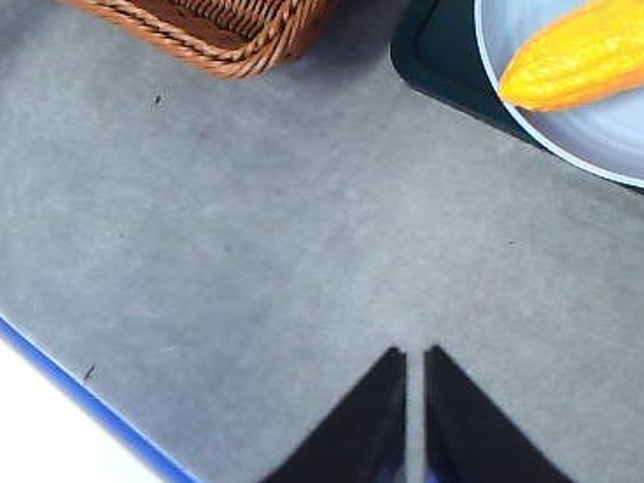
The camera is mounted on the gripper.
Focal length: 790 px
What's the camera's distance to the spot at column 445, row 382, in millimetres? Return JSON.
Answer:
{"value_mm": 106}
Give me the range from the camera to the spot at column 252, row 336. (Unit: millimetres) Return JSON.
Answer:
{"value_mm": 408}
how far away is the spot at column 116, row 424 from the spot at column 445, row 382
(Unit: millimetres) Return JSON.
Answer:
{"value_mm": 355}
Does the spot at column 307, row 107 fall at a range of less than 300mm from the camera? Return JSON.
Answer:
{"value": false}
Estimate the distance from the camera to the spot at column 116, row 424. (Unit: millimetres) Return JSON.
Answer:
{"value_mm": 431}
